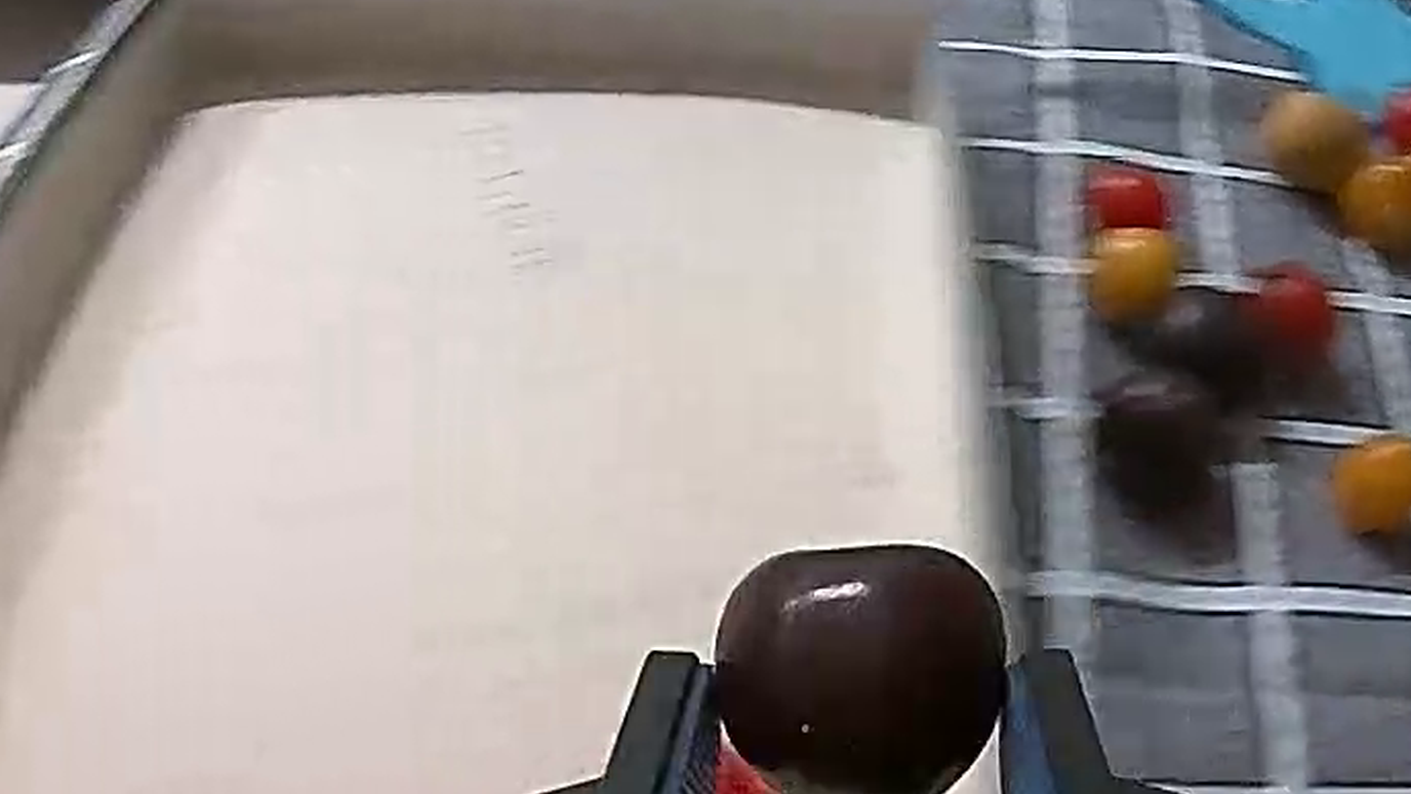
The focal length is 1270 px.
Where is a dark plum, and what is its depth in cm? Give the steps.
Position in the image: (860, 686)
Opposite edges: (712, 681), (1008, 681)
Size in the image = 1008 - 712 = 296 px
Actual size ~ 2.8 cm
Distance = focal length * actual size / size in the image = 1270 * 2.8 / 296 = 12.0 cm
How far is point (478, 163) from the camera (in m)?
0.292
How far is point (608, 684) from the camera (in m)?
0.205
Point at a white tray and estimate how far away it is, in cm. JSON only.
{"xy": [521, 29], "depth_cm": 31.1}
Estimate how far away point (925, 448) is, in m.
0.244
